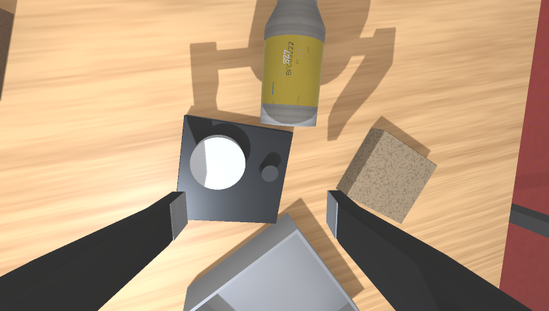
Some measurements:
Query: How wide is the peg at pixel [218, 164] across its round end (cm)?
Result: Approx. 4.1 cm
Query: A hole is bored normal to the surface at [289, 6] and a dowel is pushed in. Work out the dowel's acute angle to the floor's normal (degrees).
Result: Approx. 42°
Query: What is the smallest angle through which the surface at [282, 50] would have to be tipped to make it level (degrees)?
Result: Approx. 36°
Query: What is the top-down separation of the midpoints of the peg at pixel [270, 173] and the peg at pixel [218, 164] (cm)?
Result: Approx. 4.2 cm
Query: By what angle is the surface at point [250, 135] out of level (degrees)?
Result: Approx. 0°
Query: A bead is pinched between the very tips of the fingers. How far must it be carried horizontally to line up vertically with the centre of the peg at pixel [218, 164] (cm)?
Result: Approx. 3.2 cm
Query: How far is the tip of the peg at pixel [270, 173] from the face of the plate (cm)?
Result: Approx. 1.4 cm
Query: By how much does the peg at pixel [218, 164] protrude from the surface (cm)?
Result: Approx. 1.6 cm
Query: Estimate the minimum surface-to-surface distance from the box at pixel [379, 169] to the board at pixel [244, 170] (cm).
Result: Approx. 6.2 cm
